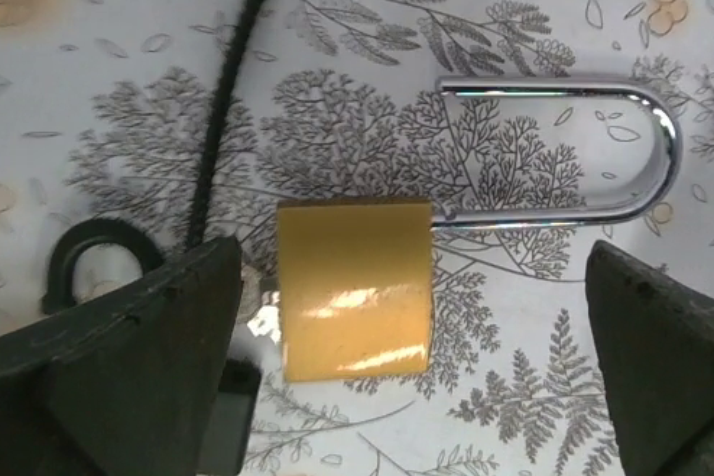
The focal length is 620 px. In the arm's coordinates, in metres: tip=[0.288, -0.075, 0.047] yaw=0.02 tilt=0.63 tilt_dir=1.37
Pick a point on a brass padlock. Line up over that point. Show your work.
Brass padlock: at (353, 240)
Where the gripper would land: (393, 212)
Offset right in the picture ≈ -0.012 m
Offset up in the picture ≈ -0.007 m
Picture right, in the arm's axes = (cos(yaw), sin(yaw)) = (cos(0.02), sin(0.02)) = (1.000, 0.020)
Picture up, in the arm's axes = (-sin(yaw), cos(yaw)) = (-0.020, 1.000)
Move = offset right × picture right + offset up × picture up = -0.012 × (1.000, 0.020) + (-0.007) × (-0.020, 1.000) = (-0.012, -0.007) m
Target = tip + move = (0.288, -0.075) + (-0.012, -0.007) = (0.276, -0.082) m
Length of the move = √((-0.012)² + (-0.007)²) = 0.014 m
Already lined up (within 0.02 m)? 0.014 < 0.02, so yes
